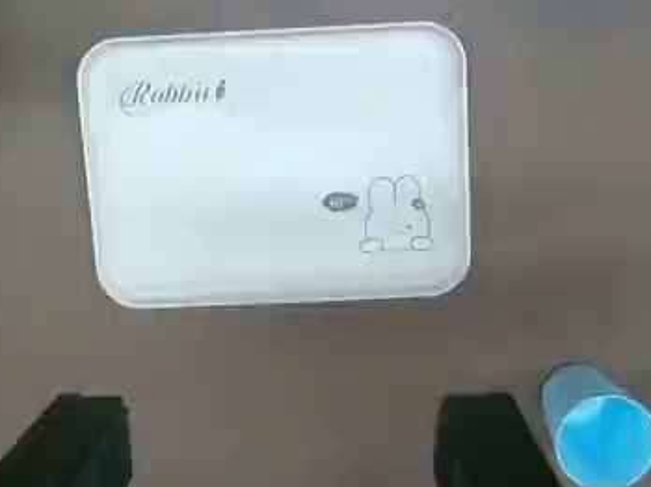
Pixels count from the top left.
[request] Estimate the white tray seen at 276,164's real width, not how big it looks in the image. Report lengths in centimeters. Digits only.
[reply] 31.1
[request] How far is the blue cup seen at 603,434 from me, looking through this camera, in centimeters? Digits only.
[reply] 54.7
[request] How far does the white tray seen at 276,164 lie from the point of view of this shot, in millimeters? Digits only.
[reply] 587
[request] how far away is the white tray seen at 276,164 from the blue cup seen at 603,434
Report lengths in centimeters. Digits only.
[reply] 32.9
